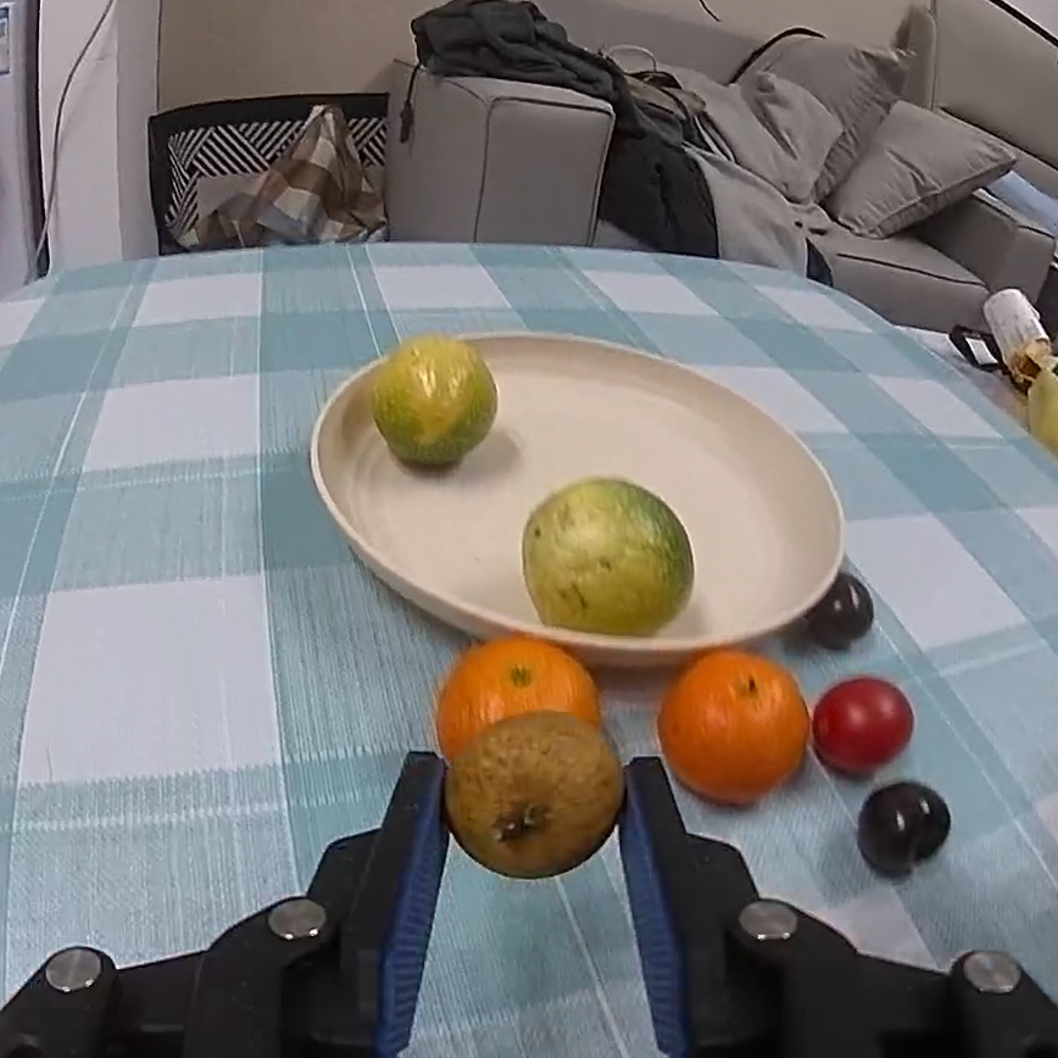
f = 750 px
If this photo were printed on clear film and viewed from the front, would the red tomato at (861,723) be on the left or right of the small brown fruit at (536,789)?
right
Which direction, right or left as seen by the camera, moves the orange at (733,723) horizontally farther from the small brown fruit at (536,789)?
right
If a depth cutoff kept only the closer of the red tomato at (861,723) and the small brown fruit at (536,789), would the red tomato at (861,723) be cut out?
yes
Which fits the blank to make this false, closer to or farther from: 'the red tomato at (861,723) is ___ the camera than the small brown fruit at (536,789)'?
closer to
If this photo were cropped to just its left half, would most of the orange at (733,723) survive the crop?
no
